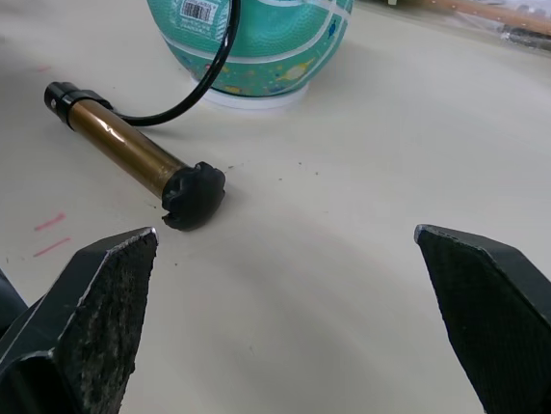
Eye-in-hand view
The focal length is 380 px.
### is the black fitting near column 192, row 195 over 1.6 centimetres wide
Yes

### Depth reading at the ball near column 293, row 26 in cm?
Around 26.7 centimetres

